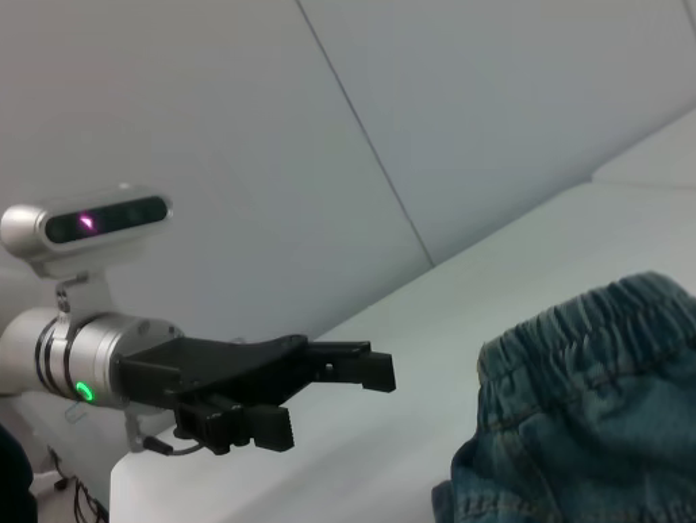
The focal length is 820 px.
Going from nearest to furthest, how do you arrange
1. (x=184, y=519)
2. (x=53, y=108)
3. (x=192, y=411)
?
(x=192, y=411)
(x=184, y=519)
(x=53, y=108)

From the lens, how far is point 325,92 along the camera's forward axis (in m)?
0.854

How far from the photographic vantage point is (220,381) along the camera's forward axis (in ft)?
1.399

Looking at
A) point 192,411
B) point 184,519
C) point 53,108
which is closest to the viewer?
point 192,411

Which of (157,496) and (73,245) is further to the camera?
(157,496)

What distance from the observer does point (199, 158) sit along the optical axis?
0.835m

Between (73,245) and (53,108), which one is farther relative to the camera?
(53,108)

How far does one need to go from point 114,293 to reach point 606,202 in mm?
504

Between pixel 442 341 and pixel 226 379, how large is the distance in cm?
31.3

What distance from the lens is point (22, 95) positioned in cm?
78.5

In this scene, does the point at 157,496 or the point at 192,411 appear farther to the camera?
the point at 157,496

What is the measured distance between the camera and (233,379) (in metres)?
0.431

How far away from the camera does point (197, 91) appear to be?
2.699ft

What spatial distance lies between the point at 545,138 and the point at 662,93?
0.498 ft

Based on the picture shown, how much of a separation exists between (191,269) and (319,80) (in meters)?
0.236

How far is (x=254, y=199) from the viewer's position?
85.7 centimetres

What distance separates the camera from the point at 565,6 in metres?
0.899

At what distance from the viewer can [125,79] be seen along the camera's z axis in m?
0.804

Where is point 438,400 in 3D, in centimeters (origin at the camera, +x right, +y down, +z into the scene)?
(6.8, 10.4, 60.6)

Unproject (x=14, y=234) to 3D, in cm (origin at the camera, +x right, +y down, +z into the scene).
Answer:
(-18.7, -1.5, 47.1)

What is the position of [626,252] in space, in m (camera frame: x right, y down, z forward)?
(0.233, -0.008, 0.682)

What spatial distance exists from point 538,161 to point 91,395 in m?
0.609

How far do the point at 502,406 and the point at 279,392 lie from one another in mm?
128
